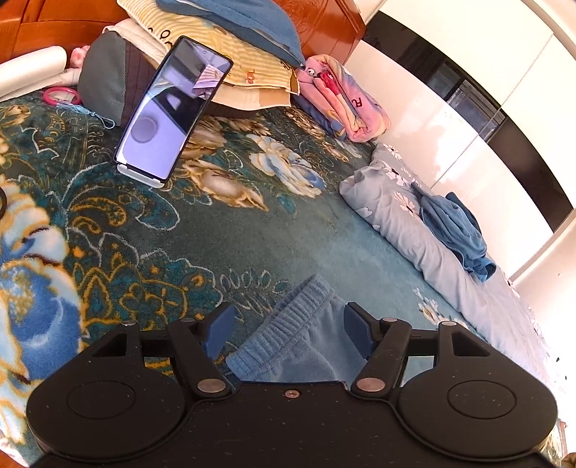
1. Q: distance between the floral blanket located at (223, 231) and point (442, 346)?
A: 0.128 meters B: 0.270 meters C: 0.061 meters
B
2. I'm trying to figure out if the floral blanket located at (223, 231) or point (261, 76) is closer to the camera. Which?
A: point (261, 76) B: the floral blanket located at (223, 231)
B
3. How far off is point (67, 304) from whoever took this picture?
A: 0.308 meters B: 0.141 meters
B
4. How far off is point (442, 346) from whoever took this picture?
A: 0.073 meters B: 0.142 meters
A
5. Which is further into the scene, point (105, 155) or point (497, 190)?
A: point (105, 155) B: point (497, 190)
B
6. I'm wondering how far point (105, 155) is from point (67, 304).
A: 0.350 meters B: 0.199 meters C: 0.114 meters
B
